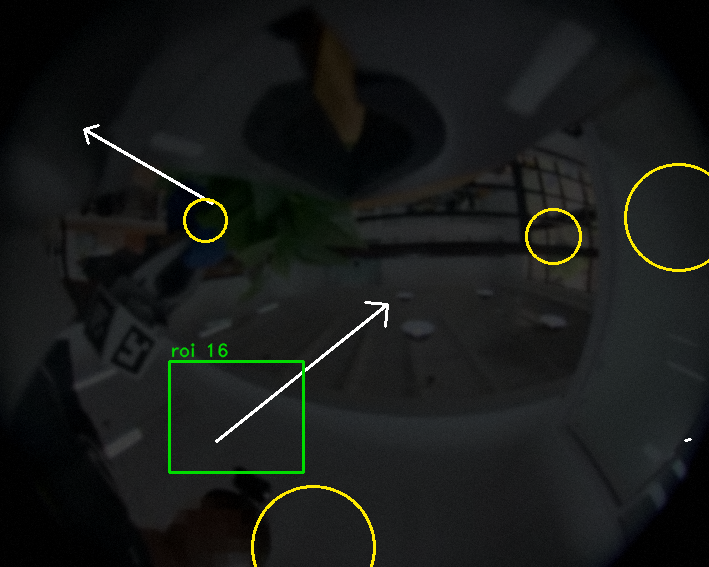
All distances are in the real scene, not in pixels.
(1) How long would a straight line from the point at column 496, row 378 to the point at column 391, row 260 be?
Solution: About 504 centimeters
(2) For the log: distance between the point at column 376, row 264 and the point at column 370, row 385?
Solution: About 453 centimeters
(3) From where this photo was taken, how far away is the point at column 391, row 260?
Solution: About 641 centimeters
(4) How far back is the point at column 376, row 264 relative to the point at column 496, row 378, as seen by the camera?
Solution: About 406 centimeters
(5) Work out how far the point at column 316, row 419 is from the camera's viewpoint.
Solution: About 125 centimeters
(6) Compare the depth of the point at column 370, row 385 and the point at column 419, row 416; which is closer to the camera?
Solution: The point at column 419, row 416
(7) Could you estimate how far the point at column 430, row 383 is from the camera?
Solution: About 225 centimeters
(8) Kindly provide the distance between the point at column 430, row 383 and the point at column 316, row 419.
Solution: About 189 centimeters
